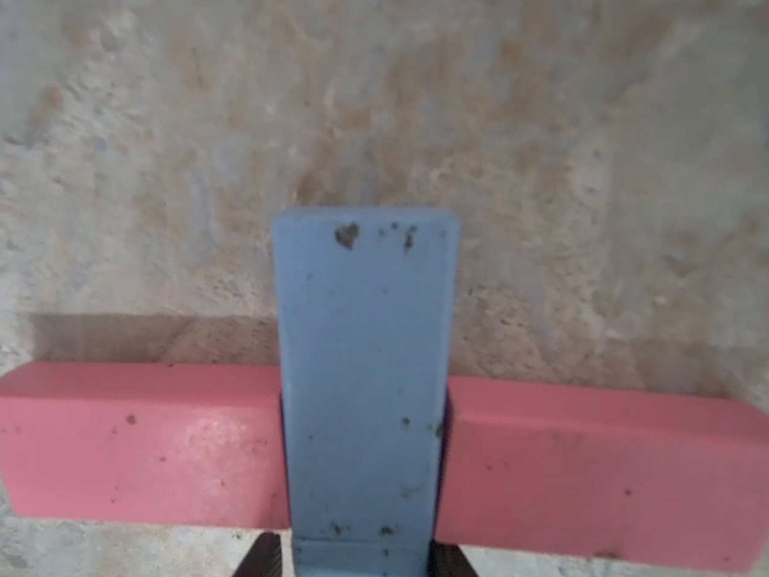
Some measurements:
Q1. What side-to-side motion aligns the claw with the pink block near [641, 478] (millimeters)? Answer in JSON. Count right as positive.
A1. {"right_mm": 52}

